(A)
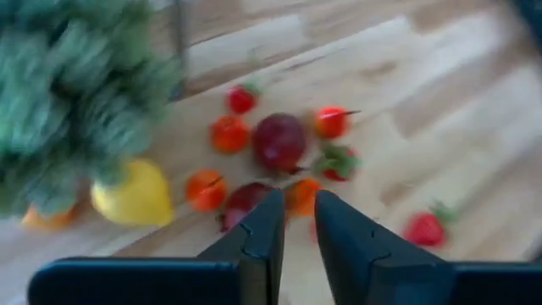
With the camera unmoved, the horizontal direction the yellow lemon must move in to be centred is right.
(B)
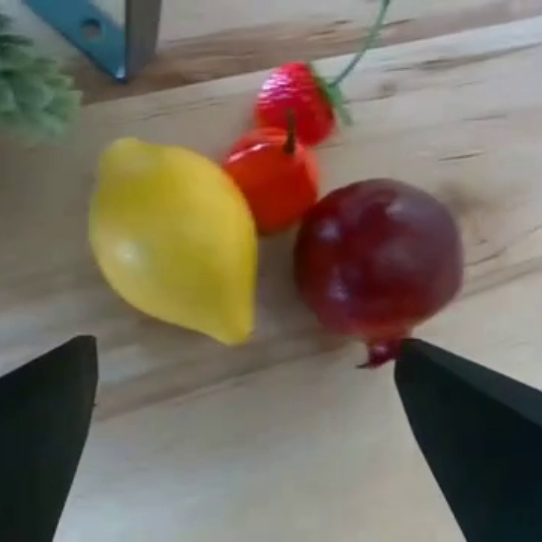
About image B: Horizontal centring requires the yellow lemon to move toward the right.
